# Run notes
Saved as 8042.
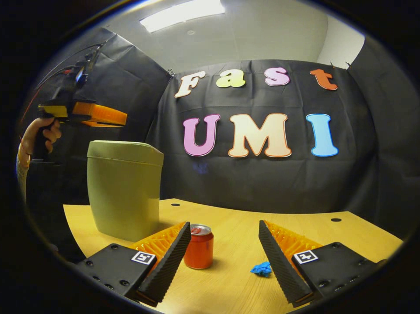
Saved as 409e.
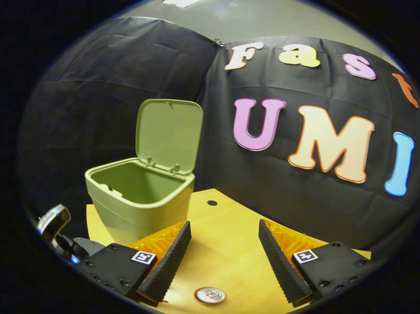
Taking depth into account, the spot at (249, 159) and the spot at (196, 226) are 45.7 centimetres apart.
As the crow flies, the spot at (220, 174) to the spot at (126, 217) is 75.9 centimetres.
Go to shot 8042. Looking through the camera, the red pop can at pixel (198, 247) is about 18.8 centimetres away.
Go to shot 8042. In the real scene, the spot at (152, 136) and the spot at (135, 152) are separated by 87.2 centimetres, point to point.
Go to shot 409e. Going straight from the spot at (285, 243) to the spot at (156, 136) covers 33.7 centimetres.
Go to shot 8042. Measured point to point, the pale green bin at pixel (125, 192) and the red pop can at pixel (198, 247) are 20.6 centimetres apart.
